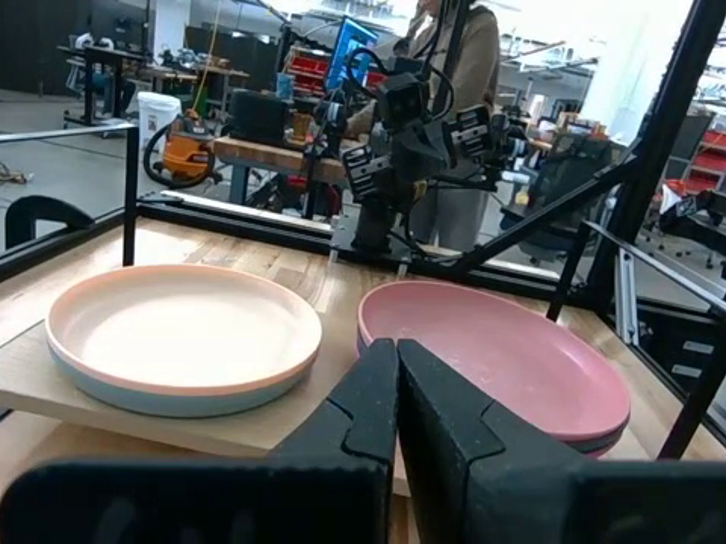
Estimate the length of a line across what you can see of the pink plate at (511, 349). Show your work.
Physical span ≈ 20.0 cm
Opposite edges: (374, 290), (629, 416)
Span in the image = sqrt((629 - 374)^2 + (416 - 290)^2) = 284 px
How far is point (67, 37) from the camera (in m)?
4.579
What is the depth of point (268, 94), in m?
1.818
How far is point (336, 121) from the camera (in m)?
1.673
